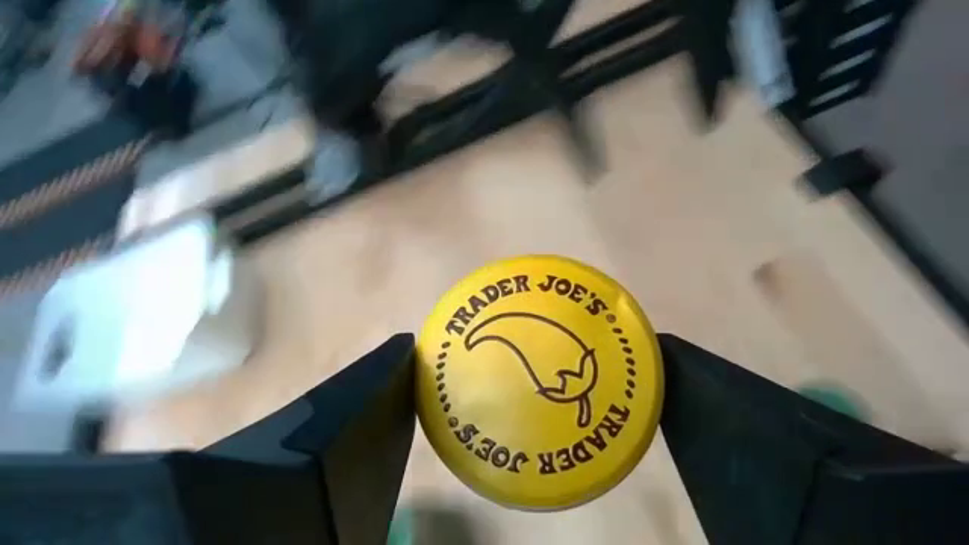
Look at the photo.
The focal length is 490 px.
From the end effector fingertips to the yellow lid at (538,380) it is 2.0 cm.
